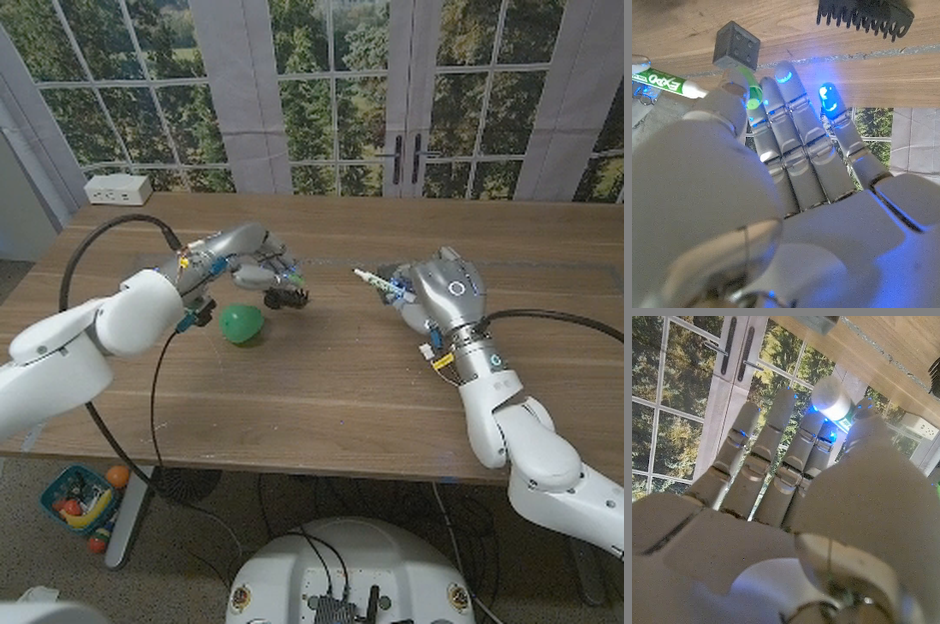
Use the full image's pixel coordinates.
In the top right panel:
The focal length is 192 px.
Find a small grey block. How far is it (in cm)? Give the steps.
Position in the image: (737, 47)
Edges: (715, 43), (759, 49)
Span in the image = √((759 − 715)² + (49 − 43)²) = 44 px
Physical span ≈ 7.1 cm
Distance from the camera = focal length × physical span ÷ span in the image = 192 × 7.1 ÷ 44 = 31.0 cm
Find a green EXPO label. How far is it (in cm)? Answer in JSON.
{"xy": [669, 86], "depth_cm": 21.2}
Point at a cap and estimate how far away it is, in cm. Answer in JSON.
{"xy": [754, 91], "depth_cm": 12.2}
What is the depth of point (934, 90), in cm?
40.9
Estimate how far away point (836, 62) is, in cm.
36.4
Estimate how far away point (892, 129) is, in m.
0.545
